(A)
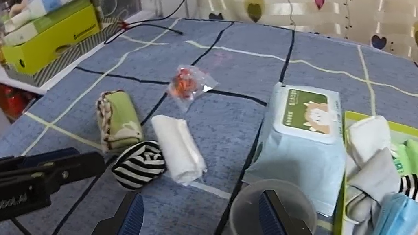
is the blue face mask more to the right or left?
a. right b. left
a. right
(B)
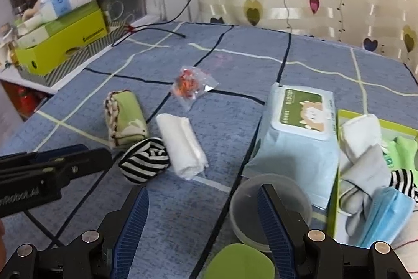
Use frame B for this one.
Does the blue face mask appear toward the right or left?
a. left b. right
b. right
